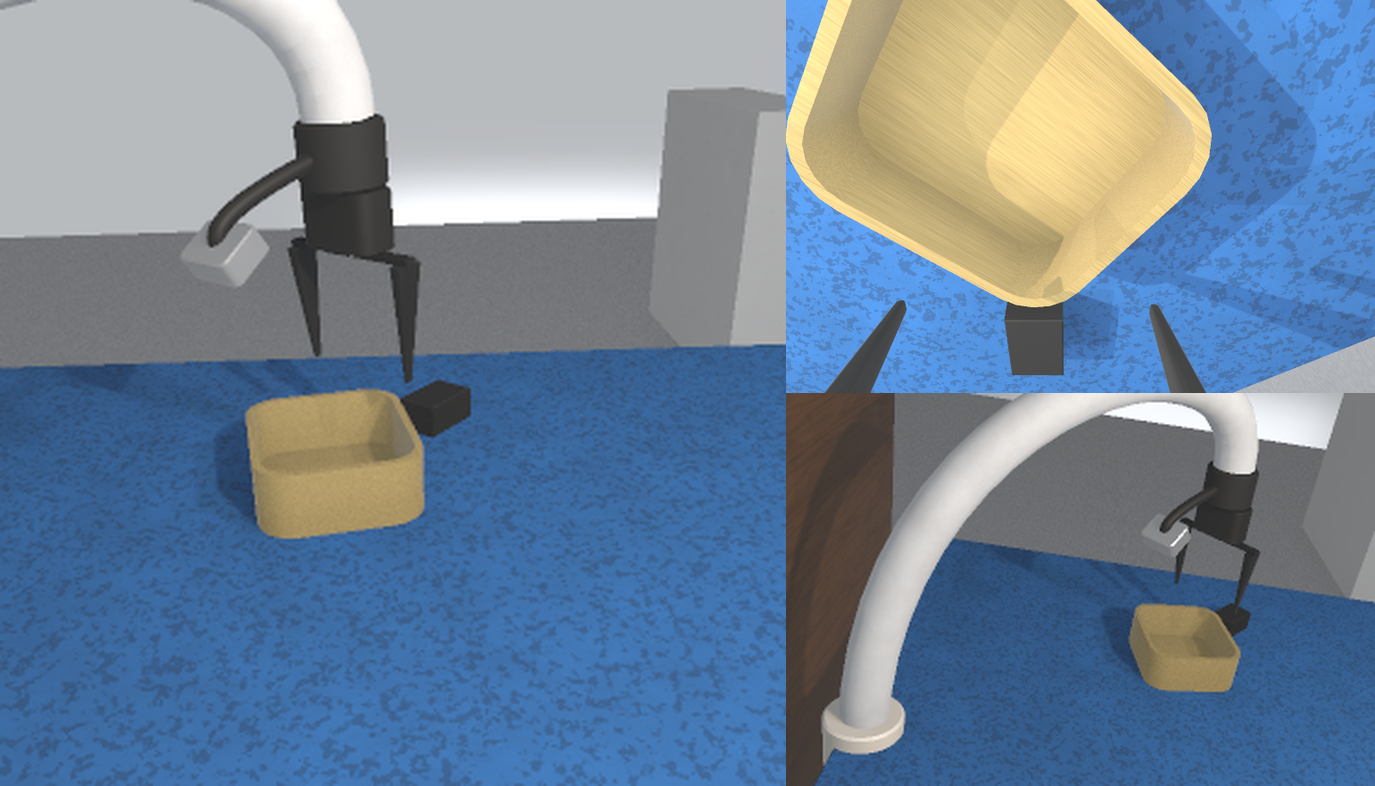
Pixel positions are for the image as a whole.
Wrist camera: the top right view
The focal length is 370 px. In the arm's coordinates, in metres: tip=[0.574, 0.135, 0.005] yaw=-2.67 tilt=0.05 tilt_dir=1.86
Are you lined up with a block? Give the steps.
Block: at (1035, 340)
Going straight down, the gripper lands at: (1038, 209)
Error right in the image ≈ -0.001 m
Error up in the image ≈ -0.085 m
Image right, in the arm's axes = (cos(yaw), sin(yaw)) = (cos(-2.67), sin(-2.67)) = (-0.891, -0.454)
Image up, in the arm's axes = (-sin(yaw), cos(yaw)) = (0.454, -0.891)
Move = error right × image right + error up × image up = -0.001 × (-0.891, -0.454) + (-0.085) × (0.454, -0.891) = (-0.038, 0.076) m
New position = tip + move = (0.574, 0.135) + (-0.038, 0.076) = (0.536, 0.211) m
Distance to move = √((-0.038)² + 0.076²) = 0.085 m
Lined up (within 0.02 m)? 0.085 ≥ 0.02, so no
